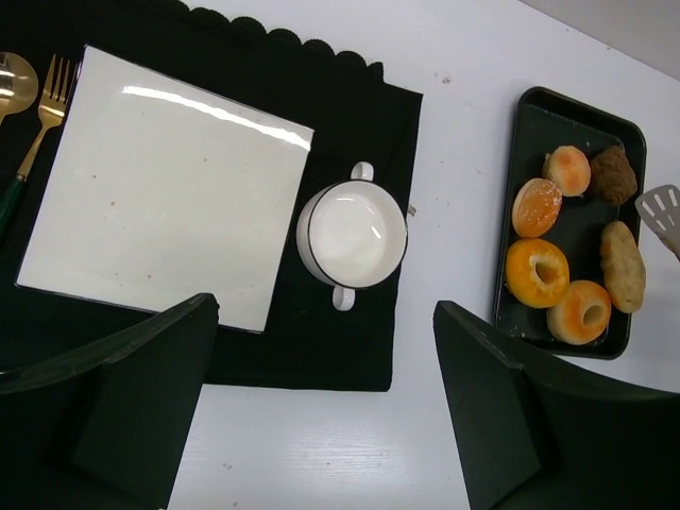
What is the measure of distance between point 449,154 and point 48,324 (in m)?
0.455

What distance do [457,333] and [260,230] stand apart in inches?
12.40

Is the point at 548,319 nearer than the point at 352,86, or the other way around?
the point at 352,86

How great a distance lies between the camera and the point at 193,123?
392mm

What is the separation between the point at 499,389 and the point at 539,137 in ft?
1.832

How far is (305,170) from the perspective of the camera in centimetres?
43.4

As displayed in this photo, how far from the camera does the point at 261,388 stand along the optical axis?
1.403 ft

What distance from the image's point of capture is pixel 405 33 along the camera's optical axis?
49.2 centimetres

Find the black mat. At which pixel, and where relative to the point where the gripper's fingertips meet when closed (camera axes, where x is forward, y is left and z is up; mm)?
(351,117), offset (306, -18, 171)

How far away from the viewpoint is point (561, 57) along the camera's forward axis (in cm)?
57.9

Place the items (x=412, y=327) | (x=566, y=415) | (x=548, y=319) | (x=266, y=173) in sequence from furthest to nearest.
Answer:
(x=548, y=319) > (x=412, y=327) > (x=266, y=173) > (x=566, y=415)

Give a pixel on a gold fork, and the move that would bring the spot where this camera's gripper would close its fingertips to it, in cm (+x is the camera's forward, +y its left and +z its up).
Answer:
[48,106], offset (20.6, 24.5, 14.8)

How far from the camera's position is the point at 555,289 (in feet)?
1.713

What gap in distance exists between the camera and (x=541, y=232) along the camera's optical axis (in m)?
0.511

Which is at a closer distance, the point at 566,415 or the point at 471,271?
the point at 566,415

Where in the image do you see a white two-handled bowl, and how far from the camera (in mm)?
(353, 234), 440 mm

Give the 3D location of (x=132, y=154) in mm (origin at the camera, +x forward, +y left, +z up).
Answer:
(375, 188, 94)

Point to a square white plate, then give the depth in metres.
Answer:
[159,186], 0.384 metres

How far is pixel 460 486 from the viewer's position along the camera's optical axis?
512mm

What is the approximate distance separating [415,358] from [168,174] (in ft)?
1.094

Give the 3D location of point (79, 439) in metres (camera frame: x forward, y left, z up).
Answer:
(0.070, 0.044, -0.031)
